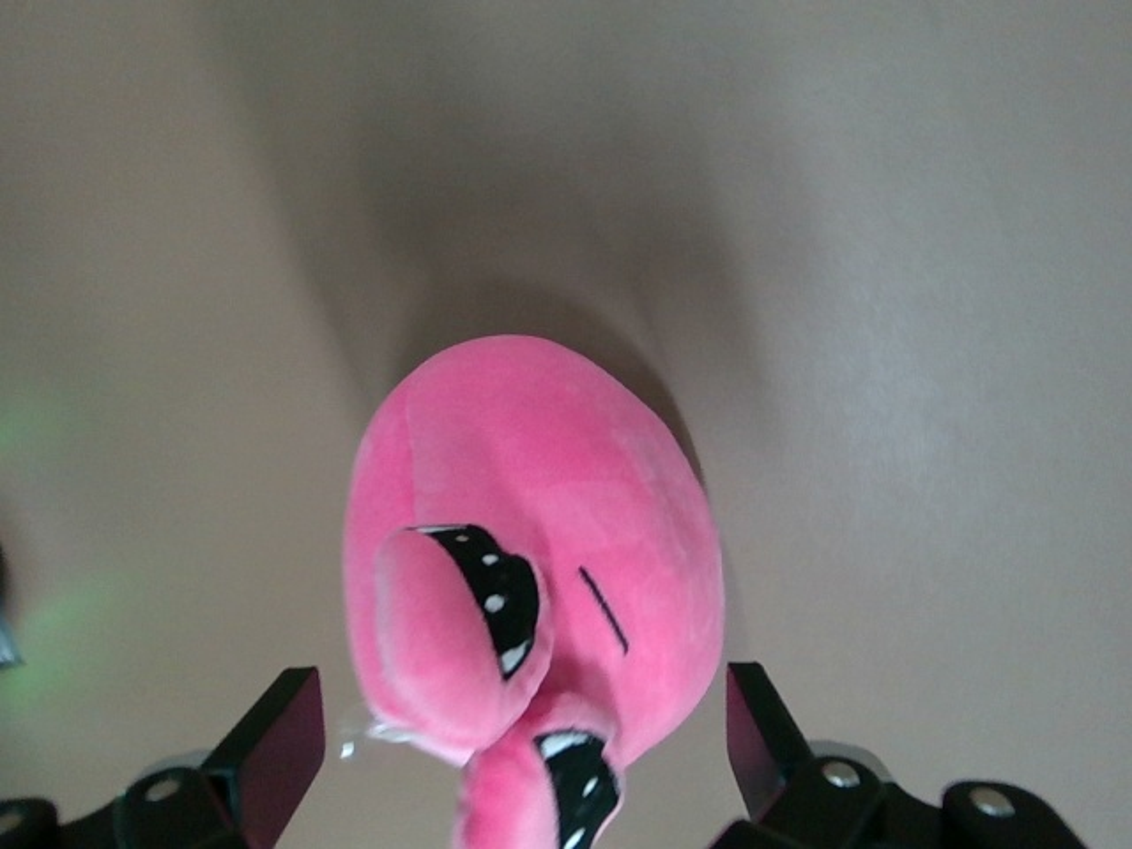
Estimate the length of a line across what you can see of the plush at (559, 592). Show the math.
Actual span ≈ 14.6 cm
Endpoints: (345, 592), (722, 592)
Span in pixels = 722 − 345 = 377 px
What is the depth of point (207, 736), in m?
0.471
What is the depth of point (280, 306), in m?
0.374
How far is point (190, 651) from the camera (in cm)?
45.6
